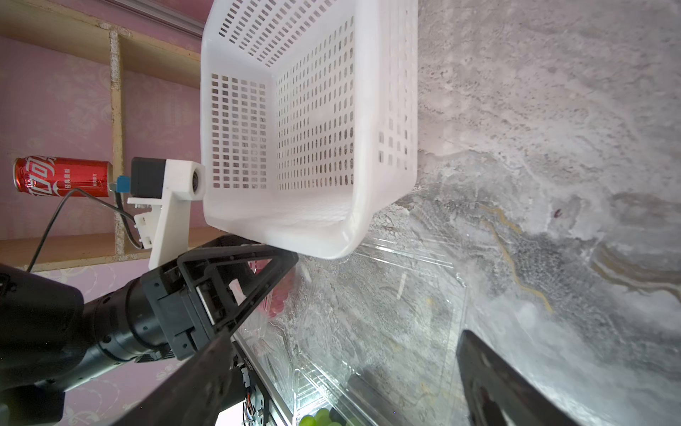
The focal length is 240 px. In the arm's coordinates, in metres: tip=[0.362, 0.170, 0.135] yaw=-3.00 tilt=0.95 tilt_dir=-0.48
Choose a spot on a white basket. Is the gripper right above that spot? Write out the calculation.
White basket: at (308, 67)
Going straight down, the gripper lands at: (468, 286)
Offset right in the picture ≈ -0.197 m
Offset up in the picture ≈ 0.235 m
Picture right, in the arm's axes = (cos(yaw), sin(yaw)) = (cos(-3.00), sin(-3.00)) = (-0.990, -0.141)
Picture up, in the arm's axes = (-sin(yaw), cos(yaw)) = (0.141, -0.990)
Move = offset right × picture right + offset up × picture up = -0.197 × (-0.990, -0.141) + 0.235 × (0.141, -0.990) = (0.228, -0.205) m
Goal = tip + move = (0.362, 0.170) + (0.228, -0.205) = (0.590, -0.035) m
Distance to move = √(0.228² + (-0.205)²) = 0.307 m
Lined up (within 0.02 m)? 0.307 ≥ 0.02, so no
